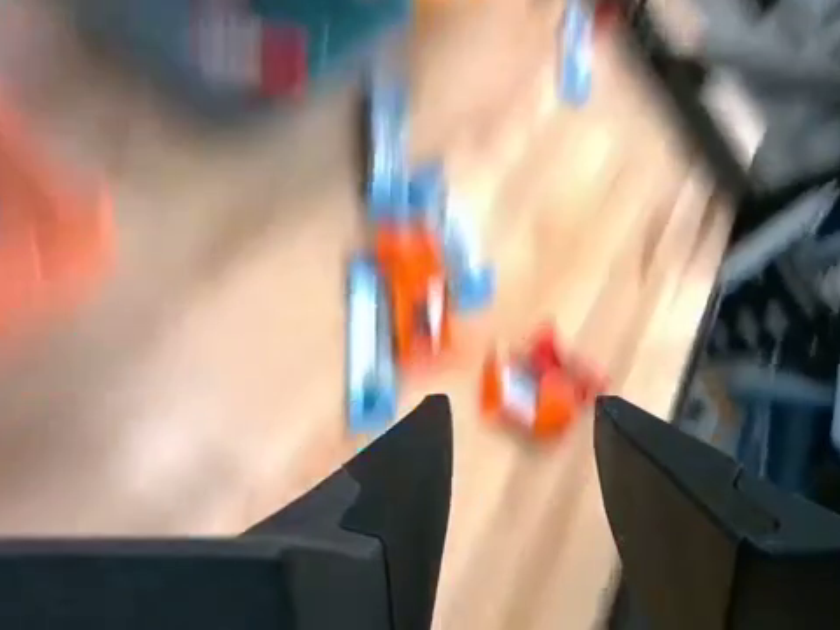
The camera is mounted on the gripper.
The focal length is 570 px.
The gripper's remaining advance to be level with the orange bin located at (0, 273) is 5 in.
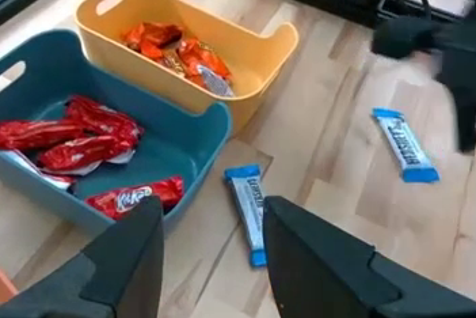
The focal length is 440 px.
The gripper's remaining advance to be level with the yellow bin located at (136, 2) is 17 in.
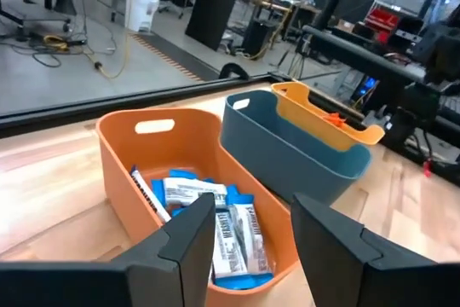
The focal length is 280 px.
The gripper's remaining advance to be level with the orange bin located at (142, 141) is 7 in.
